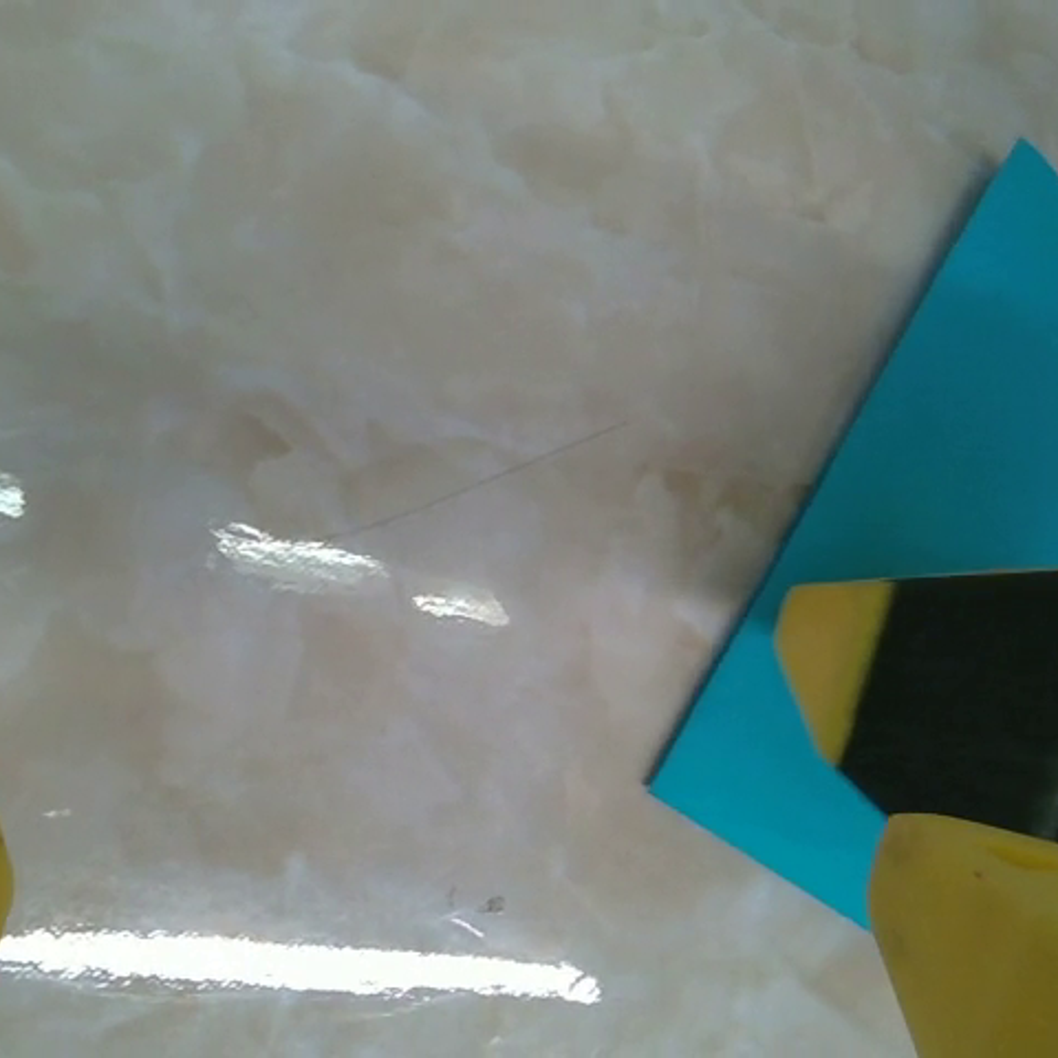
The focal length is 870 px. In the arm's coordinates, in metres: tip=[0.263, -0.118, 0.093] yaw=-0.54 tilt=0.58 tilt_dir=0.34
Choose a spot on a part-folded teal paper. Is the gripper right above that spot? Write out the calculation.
Part-folded teal paper: pixel (992, 450)
Spot straight below the gripper: (279, 703)
Gap right in the picture ≈ 0.188 m
Gap up in the picture ≈ 0.054 m
Picture right, in the arm's axes = (cos(yaw), sin(yaw)) = (cos(-0.54), sin(-0.54)) = (0.858, -0.514)
Picture up, in the arm's axes = (-sin(yaw), cos(yaw)) = (0.514, 0.858)
Move = gap right * picture right + gap up * picture up = 0.188 * (0.858, -0.514) + 0.054 * (0.514, 0.858) = (0.189, -0.050) m
Target = tip + move = (0.263, -0.118) + (0.189, -0.050) = (0.452, -0.168) m
Length of the move = sqrt(0.189^2 + (-0.050)^2) = 0.196 m
Lined up (within 0.02 m)? 0.196 >= 0.02, so no
